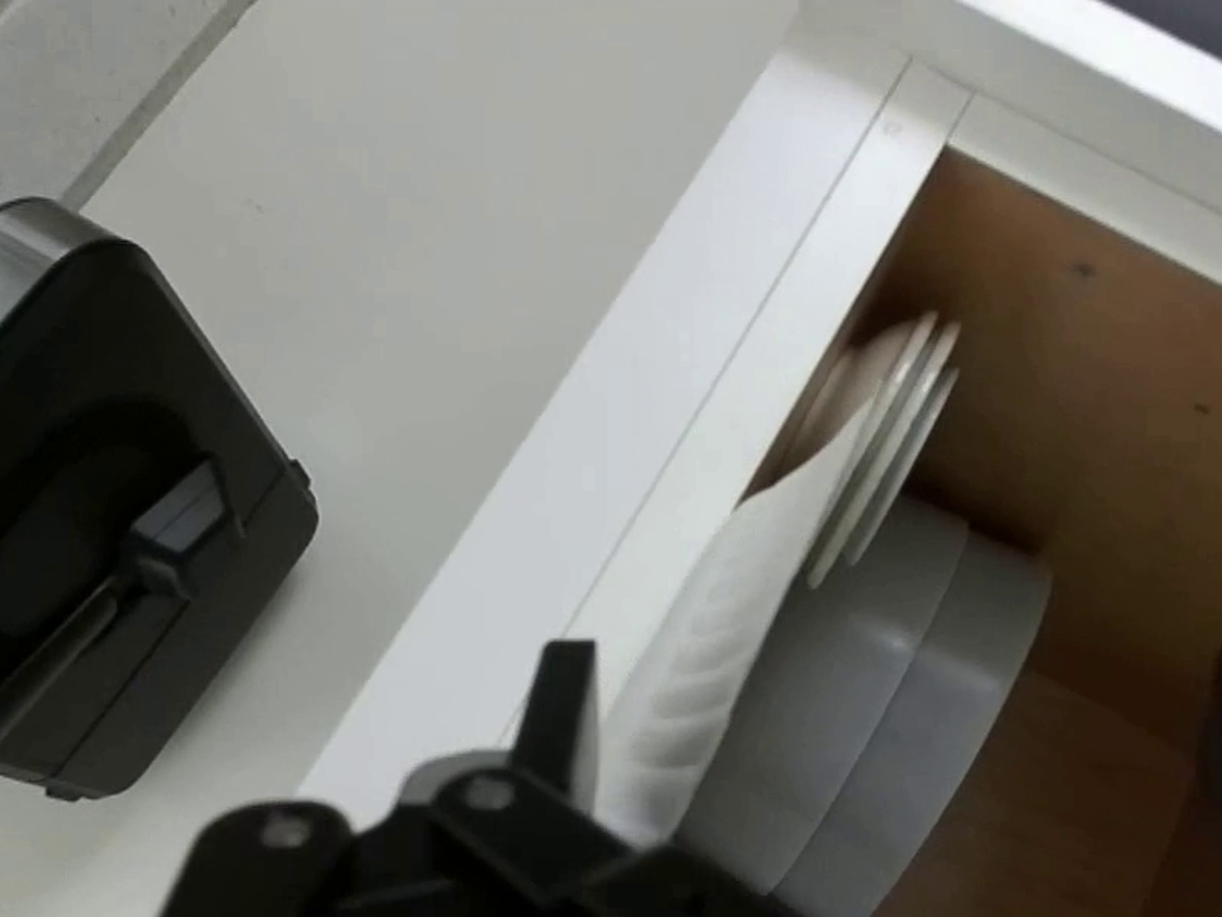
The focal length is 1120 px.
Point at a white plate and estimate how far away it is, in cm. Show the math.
Position in the image: (936, 381)
Edge pixels: (864, 552), (958, 326)
Size in pixels = √((958 - 864)² + (552 - 326)²) = 245 px
Physical size ≈ 6.9 cm
Distance from the camera = focal length · physical size / size in pixels = 1120 · 6.9 / 245 = 31.5 cm
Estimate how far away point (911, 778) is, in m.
0.376
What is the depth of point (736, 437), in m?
0.262
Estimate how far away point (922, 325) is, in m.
0.315
